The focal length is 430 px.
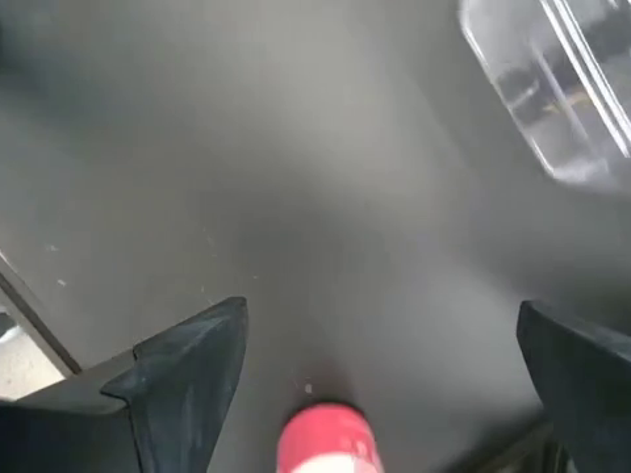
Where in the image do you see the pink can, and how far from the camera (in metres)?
(329,444), 0.255 metres

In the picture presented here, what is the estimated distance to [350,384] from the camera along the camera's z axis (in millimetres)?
312

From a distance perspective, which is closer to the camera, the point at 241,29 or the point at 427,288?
the point at 241,29

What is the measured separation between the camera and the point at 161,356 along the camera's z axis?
74mm

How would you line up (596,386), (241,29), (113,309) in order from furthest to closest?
1. (113,309)
2. (241,29)
3. (596,386)

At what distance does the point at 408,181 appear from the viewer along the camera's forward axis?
0.938 ft

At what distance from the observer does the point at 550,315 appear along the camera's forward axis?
91mm

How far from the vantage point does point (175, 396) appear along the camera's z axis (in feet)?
0.238

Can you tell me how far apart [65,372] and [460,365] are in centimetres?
27.6

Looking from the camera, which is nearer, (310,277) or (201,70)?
(201,70)

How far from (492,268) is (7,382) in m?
1.325

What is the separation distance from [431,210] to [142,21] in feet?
0.704

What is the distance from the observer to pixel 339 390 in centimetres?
31.2

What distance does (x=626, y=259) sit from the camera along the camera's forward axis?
0.298m

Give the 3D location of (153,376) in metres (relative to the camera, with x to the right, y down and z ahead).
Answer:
(-0.025, 0.022, 0.067)

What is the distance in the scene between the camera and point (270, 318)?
0.301 metres

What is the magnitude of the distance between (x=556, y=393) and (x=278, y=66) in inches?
9.36

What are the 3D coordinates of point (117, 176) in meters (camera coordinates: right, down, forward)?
(-0.123, -0.037, 0.277)
